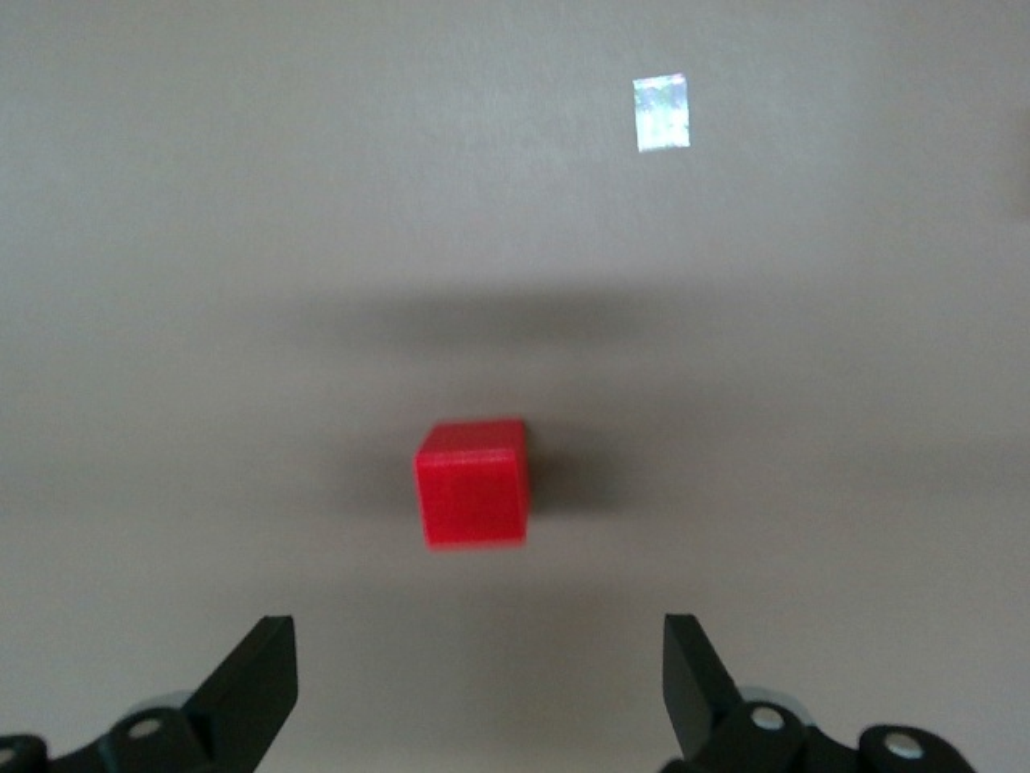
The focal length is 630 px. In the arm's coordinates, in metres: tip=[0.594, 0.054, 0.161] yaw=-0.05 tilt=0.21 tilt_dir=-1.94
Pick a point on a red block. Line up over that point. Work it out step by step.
Red block: pixel (470, 462)
Where the gripper would land: (515, 448)
Gap right in the image ≈ -0.020 m
Gap up in the image ≈ -0.003 m
Image right, in the arm's axes = (cos(yaw), sin(yaw)) = (cos(-0.05), sin(-0.05)) = (0.999, -0.050)
Image up, in the arm's axes = (-sin(yaw), cos(yaw)) = (0.050, 0.999)
Move = gap right · image right + gap up · image up = -0.020 · (0.999, -0.050) + (-0.003) · (0.050, 0.999) = (-0.020, -0.002) m
Target = tip + move = (0.594, 0.054) + (-0.020, -0.002) = (0.574, 0.052) m
Length of the move = √((-0.020)² + (-0.002)²) = 0.02010 m
Lined up already (within 0.02 m)? 0.02010 ≥ 0.02, so no
